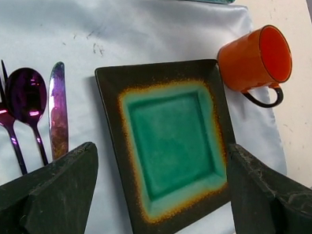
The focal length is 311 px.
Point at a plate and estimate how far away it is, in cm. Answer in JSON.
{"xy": [171, 147], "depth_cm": 40.6}
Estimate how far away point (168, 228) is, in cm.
36.8
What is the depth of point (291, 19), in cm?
69.4
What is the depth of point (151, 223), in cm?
35.7
